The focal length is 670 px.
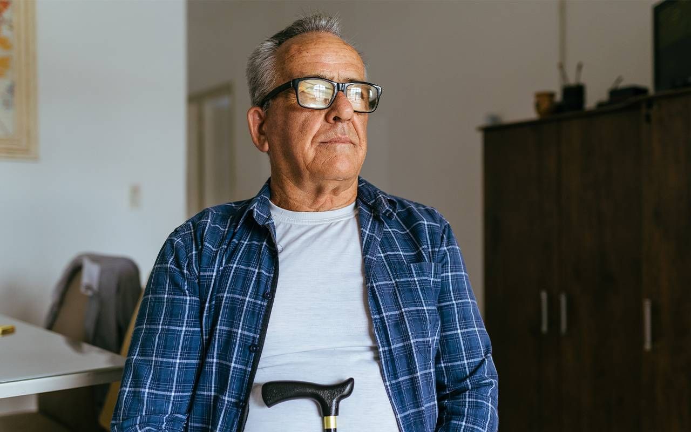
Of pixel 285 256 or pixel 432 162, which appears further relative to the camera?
pixel 432 162

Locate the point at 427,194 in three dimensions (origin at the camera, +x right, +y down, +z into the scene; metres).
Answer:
(0.55, -0.15, 4.45)

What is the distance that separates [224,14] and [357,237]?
484 cm

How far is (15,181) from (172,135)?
793 mm

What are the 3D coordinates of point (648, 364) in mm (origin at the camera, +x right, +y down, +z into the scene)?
(1117, 548, 2457)

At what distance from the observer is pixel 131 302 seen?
2232 mm

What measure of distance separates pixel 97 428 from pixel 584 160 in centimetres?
209

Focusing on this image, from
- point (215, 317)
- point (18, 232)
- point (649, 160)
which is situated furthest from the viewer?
point (18, 232)

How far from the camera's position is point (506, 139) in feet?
10.4

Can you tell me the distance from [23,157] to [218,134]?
3.62 metres

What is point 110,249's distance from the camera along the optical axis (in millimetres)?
3277

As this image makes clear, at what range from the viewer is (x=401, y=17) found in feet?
15.2

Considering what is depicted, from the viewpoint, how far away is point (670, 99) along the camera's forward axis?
2348 mm

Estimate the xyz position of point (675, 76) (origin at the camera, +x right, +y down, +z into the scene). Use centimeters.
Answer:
(128, -54, 259)

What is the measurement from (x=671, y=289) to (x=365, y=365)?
1.55 meters

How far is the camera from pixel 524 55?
3.80 meters

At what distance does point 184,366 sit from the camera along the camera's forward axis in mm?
1250

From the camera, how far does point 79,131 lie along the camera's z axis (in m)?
3.17

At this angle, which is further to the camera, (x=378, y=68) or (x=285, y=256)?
(x=378, y=68)

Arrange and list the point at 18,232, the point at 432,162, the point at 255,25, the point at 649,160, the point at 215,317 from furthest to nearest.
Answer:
the point at 255,25 → the point at 432,162 → the point at 18,232 → the point at 649,160 → the point at 215,317

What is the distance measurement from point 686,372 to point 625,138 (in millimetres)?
895

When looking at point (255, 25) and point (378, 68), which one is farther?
point (255, 25)

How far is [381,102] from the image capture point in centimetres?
494
